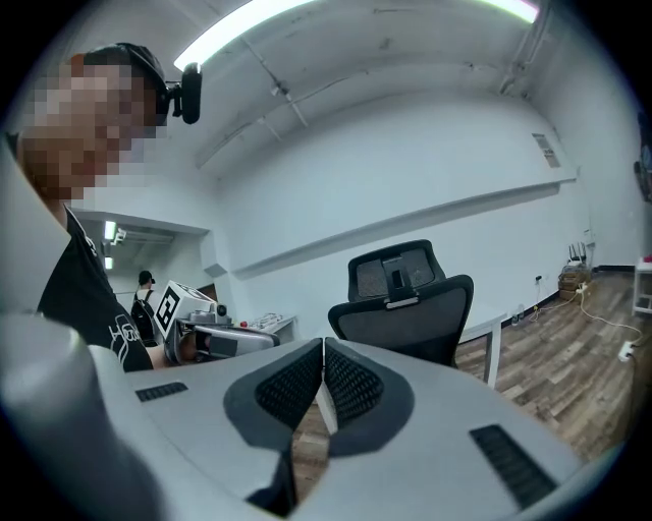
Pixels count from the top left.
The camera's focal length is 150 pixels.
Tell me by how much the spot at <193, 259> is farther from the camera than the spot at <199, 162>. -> 1.8 feet
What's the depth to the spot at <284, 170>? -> 5.6 feet
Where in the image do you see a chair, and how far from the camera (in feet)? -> <409, 301>, 1.3 feet
